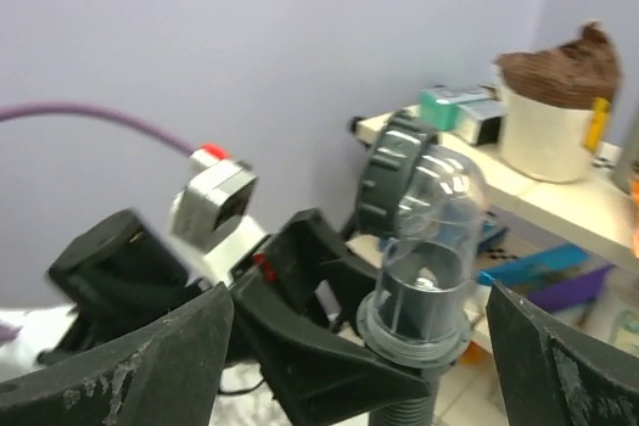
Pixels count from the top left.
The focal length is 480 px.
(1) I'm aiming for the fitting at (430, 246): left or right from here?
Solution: right
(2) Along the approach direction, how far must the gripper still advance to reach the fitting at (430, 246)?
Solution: ~66 millimeters
